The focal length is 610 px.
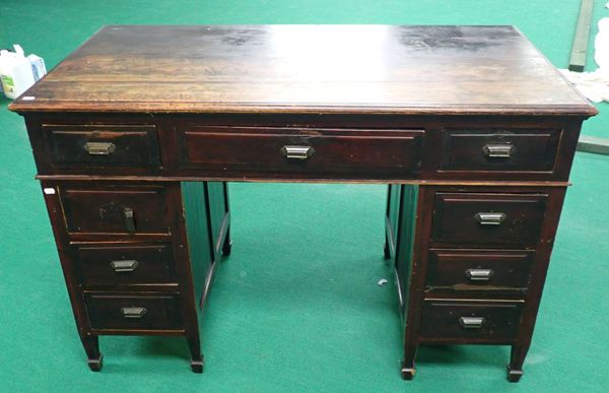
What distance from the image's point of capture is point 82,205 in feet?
5.23

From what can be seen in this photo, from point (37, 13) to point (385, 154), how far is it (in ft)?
15.6

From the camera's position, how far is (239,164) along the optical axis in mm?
1509

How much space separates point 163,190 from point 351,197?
1330 millimetres

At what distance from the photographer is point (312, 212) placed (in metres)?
2.65

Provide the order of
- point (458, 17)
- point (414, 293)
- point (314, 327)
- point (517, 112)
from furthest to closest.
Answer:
point (458, 17) → point (314, 327) → point (414, 293) → point (517, 112)

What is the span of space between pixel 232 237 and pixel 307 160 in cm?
109

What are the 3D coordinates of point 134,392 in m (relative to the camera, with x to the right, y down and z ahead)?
(-0.51, 0.58, 1.83)

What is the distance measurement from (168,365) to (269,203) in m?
0.98

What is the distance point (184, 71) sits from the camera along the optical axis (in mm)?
1633

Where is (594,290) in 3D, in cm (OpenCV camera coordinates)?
(103, 34, 218)

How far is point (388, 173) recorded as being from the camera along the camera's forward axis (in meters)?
1.51

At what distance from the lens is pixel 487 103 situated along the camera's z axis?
4.65 feet

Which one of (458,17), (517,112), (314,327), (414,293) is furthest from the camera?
(458,17)

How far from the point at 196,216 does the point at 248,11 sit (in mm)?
3909

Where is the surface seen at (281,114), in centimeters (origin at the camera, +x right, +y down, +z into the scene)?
(-5, -19, 143)

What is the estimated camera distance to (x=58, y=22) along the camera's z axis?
5.05 m

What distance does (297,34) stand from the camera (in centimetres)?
195

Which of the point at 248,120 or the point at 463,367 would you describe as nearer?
the point at 248,120

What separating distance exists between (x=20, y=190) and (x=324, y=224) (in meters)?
1.42

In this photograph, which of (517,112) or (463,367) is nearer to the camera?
(517,112)

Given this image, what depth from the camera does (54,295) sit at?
219cm

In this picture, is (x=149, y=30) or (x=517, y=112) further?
(x=149, y=30)
